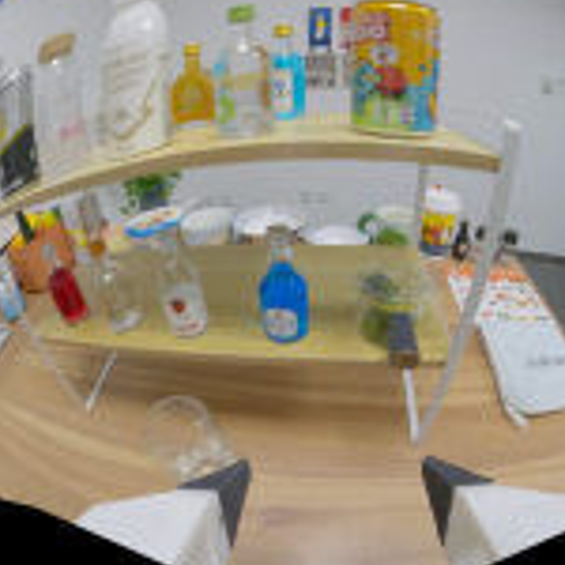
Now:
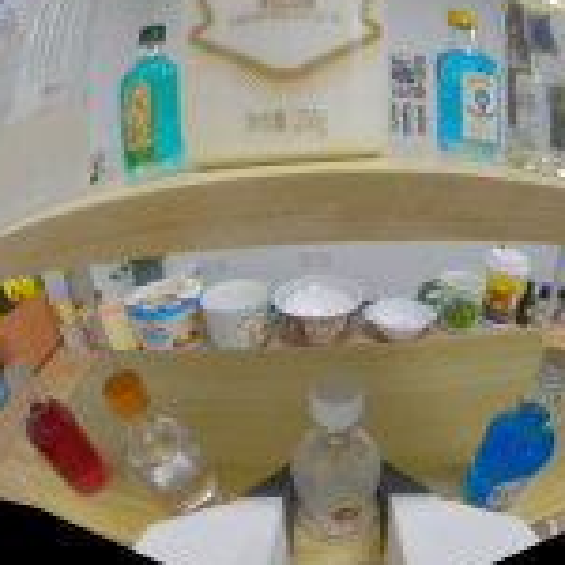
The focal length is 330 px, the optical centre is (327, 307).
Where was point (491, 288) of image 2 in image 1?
[423, 223]
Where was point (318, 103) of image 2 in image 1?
[130, 143]
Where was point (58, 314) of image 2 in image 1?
[72, 239]
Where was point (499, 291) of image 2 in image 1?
[428, 226]
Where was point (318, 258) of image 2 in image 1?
[316, 195]
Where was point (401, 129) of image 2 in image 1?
hidden
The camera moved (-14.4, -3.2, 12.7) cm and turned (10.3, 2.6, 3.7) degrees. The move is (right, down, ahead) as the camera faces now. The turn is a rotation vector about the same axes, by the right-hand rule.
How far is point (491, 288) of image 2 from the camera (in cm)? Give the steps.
In image 1: (423, 223)
Lens distortion: too large to triangulate
Estimated depth: about 56.6 cm
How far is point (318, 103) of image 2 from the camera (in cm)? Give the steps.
In image 1: (130, 143)
Lens distortion: too large to triangulate
Estimated depth: about 5.2 cm
